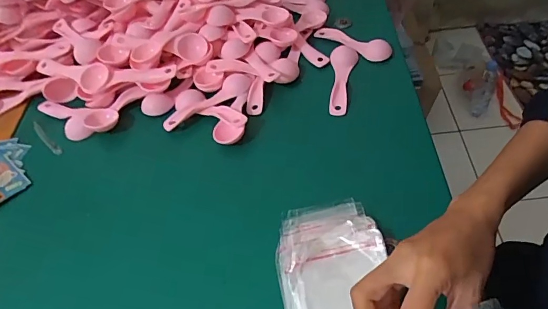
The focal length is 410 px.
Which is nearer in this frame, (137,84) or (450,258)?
(450,258)

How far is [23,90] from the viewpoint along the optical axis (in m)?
0.56

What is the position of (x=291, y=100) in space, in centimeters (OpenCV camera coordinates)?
(2.3, -6.5, 48.1)

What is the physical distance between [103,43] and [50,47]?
0.231 feet

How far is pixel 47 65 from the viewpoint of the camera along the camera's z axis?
54.7 cm

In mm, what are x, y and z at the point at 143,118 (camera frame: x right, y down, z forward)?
(-151, -45, 510)

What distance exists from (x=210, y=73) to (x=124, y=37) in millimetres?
116

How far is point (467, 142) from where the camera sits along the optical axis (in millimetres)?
1324

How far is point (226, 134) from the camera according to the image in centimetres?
45.3

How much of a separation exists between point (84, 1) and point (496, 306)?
0.61 meters

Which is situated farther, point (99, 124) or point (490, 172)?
point (99, 124)

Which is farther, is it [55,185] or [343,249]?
[55,185]

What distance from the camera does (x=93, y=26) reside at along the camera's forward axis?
1.911 feet

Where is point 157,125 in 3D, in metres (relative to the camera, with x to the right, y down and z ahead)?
(-0.131, -0.034, 0.494)

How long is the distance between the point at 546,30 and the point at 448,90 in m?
0.57

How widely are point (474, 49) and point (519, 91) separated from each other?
24.7 cm

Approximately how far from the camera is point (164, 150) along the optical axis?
474 millimetres

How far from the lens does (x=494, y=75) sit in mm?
1220

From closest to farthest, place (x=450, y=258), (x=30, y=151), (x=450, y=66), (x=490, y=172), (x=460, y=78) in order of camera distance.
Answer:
(x=450, y=258) < (x=490, y=172) < (x=30, y=151) < (x=460, y=78) < (x=450, y=66)

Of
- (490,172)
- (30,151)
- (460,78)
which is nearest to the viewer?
(490,172)

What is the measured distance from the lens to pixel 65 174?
48.0 centimetres

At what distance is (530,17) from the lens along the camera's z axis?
1538 mm

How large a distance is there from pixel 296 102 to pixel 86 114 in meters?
0.24
